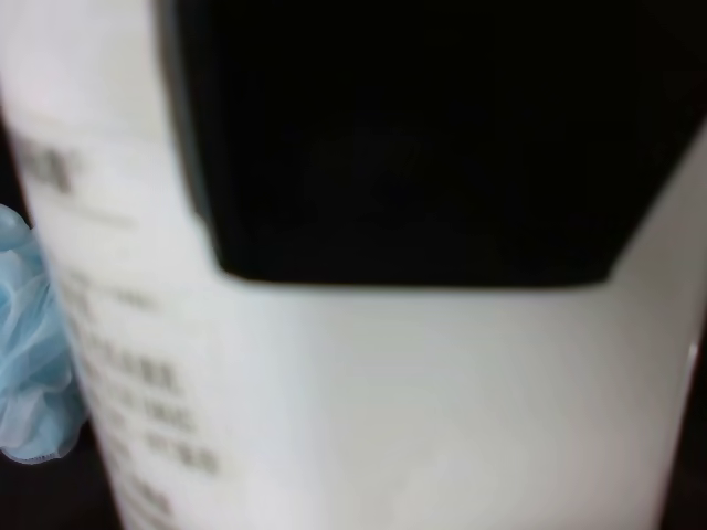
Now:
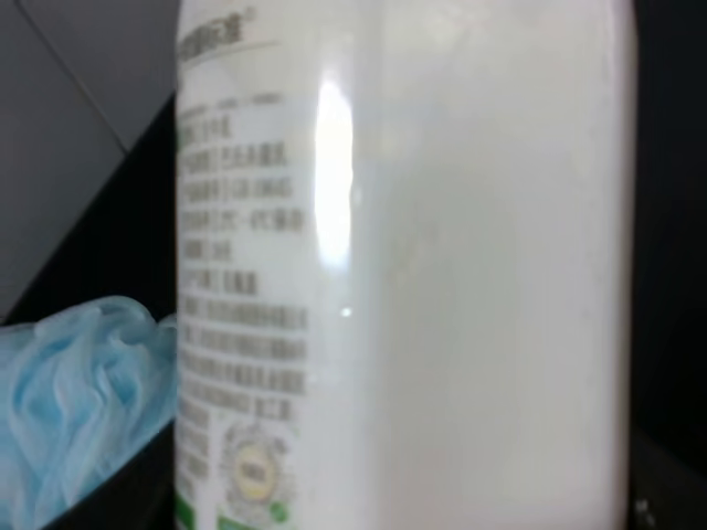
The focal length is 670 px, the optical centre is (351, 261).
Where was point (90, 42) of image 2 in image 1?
out of view
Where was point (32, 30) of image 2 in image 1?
out of view
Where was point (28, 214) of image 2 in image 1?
out of view
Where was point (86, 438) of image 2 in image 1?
out of view
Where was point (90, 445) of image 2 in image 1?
out of view
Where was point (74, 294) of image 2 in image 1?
out of view
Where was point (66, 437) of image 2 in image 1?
out of view
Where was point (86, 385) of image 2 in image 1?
out of view
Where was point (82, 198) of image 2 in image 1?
out of view
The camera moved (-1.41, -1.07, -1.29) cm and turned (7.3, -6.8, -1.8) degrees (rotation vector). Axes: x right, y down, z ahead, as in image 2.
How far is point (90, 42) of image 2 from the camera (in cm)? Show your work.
Match in image 1: out of view, so can't triangulate
Depth ~ 60.2 cm
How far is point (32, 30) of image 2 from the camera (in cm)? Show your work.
Match in image 1: out of view, so can't triangulate
Depth ~ 58.4 cm
